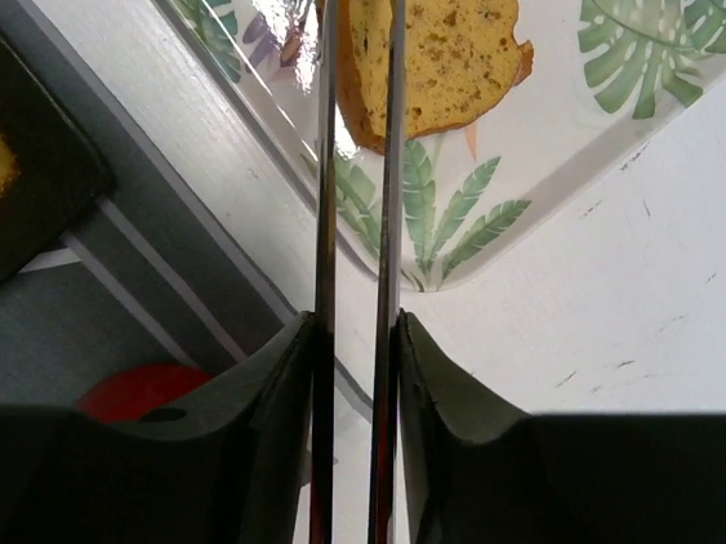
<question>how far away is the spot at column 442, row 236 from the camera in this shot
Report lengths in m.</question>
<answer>Roughly 0.253 m.</answer>
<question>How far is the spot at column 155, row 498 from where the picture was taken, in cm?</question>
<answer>Roughly 5.1 cm.</answer>
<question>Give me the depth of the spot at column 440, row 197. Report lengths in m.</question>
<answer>Roughly 0.248 m.</answer>
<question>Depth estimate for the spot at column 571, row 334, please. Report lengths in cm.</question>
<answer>Roughly 29.6 cm.</answer>
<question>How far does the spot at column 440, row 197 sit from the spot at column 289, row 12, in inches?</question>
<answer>Roughly 4.2 in.</answer>
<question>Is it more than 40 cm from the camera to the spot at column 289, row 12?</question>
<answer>No.</answer>
